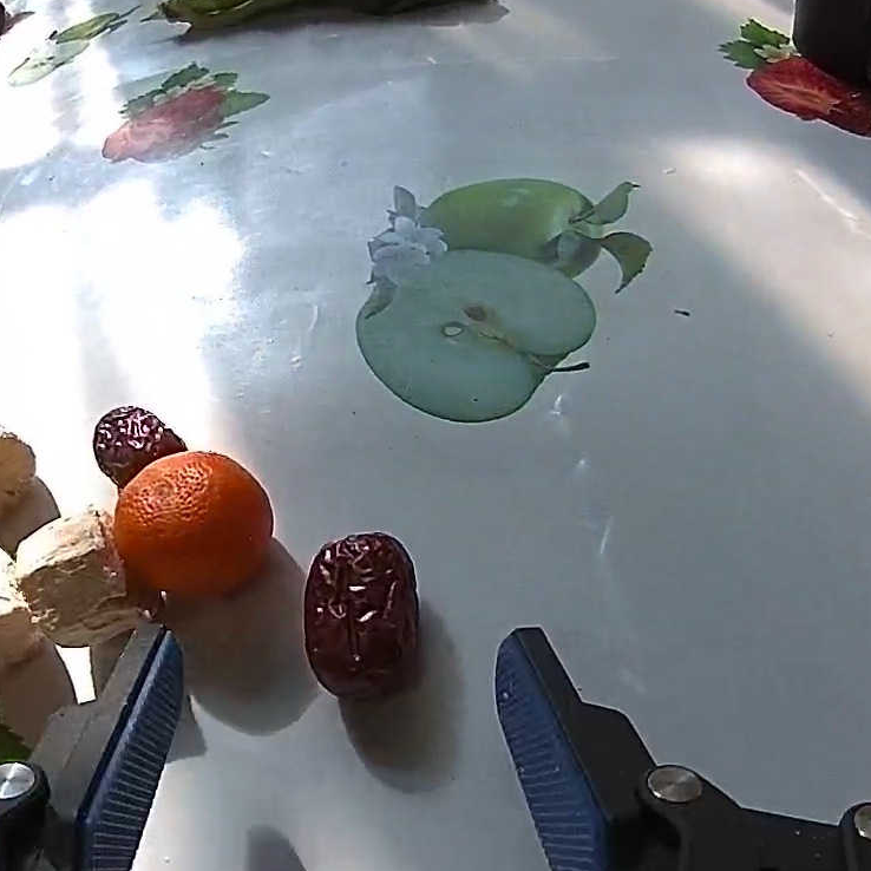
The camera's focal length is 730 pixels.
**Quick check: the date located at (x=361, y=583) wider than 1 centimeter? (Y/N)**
Y.

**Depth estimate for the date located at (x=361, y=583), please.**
12.9 centimeters.

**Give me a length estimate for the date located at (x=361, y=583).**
3.0 centimeters.

